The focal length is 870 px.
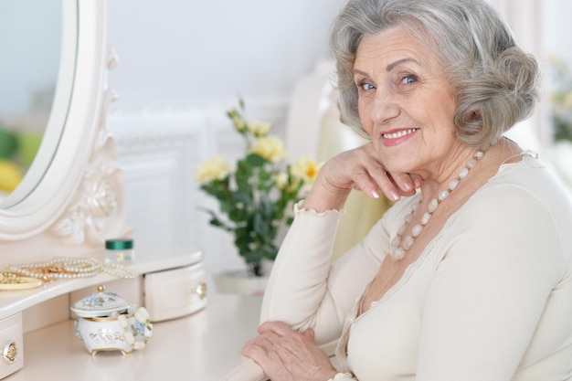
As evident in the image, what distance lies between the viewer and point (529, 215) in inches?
47.4

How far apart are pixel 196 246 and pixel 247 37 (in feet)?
2.51

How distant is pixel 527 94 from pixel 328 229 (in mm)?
451

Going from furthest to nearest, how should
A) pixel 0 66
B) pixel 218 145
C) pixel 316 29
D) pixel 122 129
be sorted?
1. pixel 316 29
2. pixel 218 145
3. pixel 122 129
4. pixel 0 66

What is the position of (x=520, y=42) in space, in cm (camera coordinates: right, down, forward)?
(37, -24, 140)

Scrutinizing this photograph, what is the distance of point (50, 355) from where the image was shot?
4.83 ft

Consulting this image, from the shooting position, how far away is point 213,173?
8.25ft

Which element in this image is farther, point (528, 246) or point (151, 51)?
point (151, 51)

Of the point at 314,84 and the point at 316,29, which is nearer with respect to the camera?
the point at 314,84

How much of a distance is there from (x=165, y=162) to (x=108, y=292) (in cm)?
121

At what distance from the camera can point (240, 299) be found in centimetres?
192

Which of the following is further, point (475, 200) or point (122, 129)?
point (122, 129)

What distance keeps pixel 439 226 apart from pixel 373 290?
0.57 ft

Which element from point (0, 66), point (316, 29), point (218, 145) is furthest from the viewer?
point (316, 29)

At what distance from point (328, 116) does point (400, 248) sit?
5.23 feet

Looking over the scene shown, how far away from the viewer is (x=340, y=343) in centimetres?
154

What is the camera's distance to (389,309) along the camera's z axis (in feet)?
4.37

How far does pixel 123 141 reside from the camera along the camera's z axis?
7.96ft

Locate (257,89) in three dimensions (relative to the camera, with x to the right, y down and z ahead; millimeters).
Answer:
(-108, -376, 3268)

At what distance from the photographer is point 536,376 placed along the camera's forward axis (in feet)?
4.21

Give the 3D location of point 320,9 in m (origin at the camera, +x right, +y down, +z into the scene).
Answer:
(0.15, -0.80, 3.86)

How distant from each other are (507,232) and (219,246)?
1996 mm

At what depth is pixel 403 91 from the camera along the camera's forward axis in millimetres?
1398
